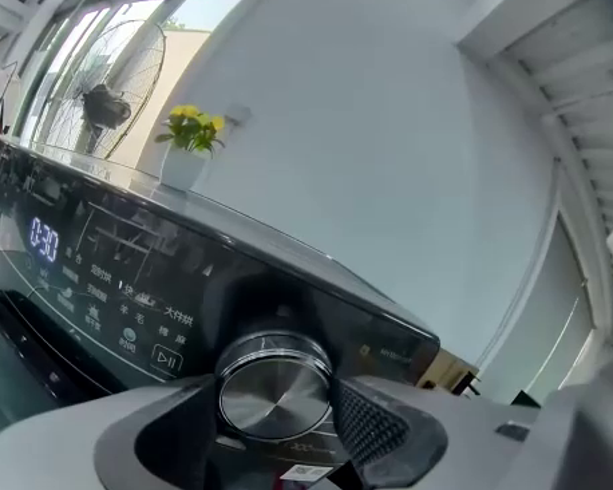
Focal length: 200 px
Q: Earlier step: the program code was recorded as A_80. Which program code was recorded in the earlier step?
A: The recorded program code was A_80.
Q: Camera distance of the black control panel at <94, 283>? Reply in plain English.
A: Approximately 7.5 cm.
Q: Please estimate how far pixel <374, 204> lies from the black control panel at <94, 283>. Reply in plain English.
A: Best guess: 94.6 cm.
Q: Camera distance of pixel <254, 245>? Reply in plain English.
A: Estimated at 9.3 cm.
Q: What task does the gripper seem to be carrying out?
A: It seems to be gripping or turning the round knob on an appliance's control panel.
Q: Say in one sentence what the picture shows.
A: The picture shows a gripper at the silver knob of a black appliance panel, with a potted yellow plant and a fan in the background.
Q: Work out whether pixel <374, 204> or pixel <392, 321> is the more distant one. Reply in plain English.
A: I think pixel <374, 204>.
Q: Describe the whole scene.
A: A gripper's two fingers are positioned around a round metallic knob on a glossy black appliance with a lit display and Chinese labels. A white pot of yellow flowers and a fan stand behind the panel, near a window. A plain pale wall fills much of the background.
